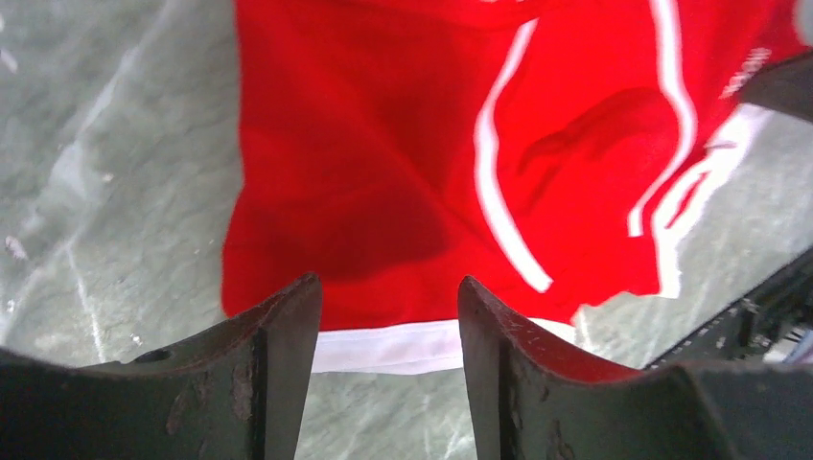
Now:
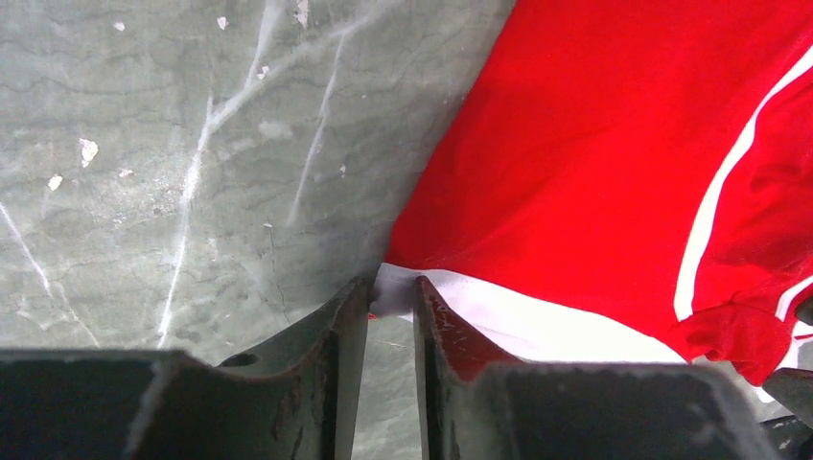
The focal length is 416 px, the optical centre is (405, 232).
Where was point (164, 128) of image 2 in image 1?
out of view
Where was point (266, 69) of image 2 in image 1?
[12, 303]
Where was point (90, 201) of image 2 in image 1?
out of view
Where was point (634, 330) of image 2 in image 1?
hidden
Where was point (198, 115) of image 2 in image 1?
out of view
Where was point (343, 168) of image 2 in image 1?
[136, 337]
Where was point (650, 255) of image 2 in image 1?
[471, 273]
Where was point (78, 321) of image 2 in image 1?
out of view
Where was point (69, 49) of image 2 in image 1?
out of view
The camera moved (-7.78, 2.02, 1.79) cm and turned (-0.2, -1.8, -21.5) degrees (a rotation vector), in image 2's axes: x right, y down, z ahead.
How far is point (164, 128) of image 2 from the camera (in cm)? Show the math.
Same point in image 1: out of view, so can't triangulate
Depth ~ 11.1 cm
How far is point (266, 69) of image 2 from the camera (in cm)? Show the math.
Same point in image 1: (12, 303)
Lens distortion: small
Corrected for the turn = (12, 303) rotated by (0.2, 1.8, 21.5) degrees = (37, 157)
Disparity in x = 37 - 266 = -229 px
Pixels from centre = 37 - 405 = -368 px
Depth = (focal length * move right - pixels from centre * move ahead) / disparity = (416 * (-7.78) - (-368) * 1.79) / (-229) = (-3236.48 - (-658.72)) / (-229) = -2577.76 / (-229) = 11.3 cm
